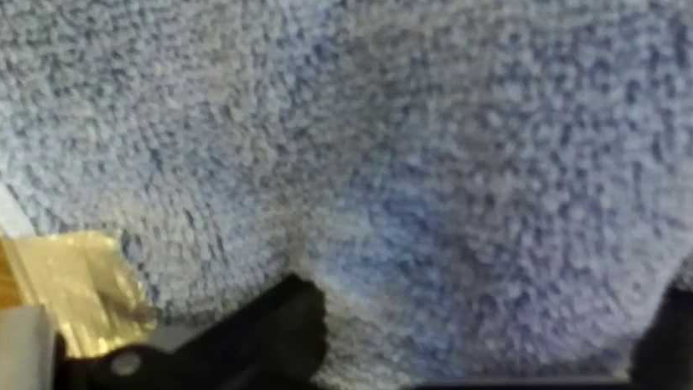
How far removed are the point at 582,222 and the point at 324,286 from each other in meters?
0.05

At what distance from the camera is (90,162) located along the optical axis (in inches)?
4.91

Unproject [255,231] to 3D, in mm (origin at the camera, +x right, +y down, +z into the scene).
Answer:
(-18, 7, 126)

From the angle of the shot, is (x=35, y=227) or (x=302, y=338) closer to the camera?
(x=302, y=338)

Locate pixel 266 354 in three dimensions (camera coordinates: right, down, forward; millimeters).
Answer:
(-15, 29, 115)

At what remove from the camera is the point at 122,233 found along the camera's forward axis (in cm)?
13.0

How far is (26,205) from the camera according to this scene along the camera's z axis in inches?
5.09

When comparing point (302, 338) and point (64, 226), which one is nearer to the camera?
point (302, 338)

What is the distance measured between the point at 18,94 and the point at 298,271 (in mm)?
65

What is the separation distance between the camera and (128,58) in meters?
0.12

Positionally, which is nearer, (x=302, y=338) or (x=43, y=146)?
(x=302, y=338)

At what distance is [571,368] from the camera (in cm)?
11.9

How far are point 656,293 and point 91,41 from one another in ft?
0.37

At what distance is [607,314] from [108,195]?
0.326ft

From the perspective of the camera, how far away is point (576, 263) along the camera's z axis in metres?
0.11

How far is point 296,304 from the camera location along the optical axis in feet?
0.39

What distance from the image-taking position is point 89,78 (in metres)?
0.12

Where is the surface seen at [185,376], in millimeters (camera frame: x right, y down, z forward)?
(-25, 28, 96)

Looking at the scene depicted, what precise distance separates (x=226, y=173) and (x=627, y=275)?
0.08 metres

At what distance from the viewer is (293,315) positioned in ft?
0.38

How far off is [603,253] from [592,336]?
0.02m
